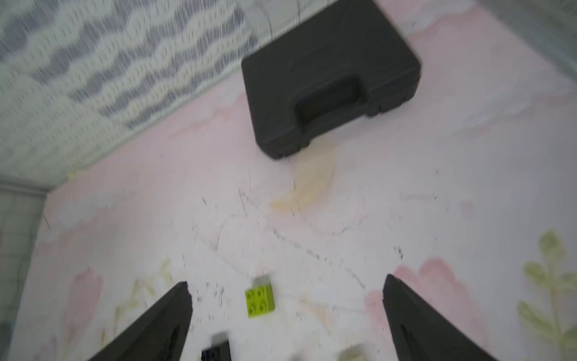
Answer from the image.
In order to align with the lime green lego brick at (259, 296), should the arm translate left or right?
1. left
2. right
1

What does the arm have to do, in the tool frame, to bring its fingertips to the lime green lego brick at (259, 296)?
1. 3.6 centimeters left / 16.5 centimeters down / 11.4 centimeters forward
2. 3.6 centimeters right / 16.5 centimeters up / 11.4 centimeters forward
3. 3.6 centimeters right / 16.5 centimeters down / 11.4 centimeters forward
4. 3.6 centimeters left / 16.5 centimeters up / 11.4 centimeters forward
1

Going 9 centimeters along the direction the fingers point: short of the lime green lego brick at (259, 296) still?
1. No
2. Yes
2

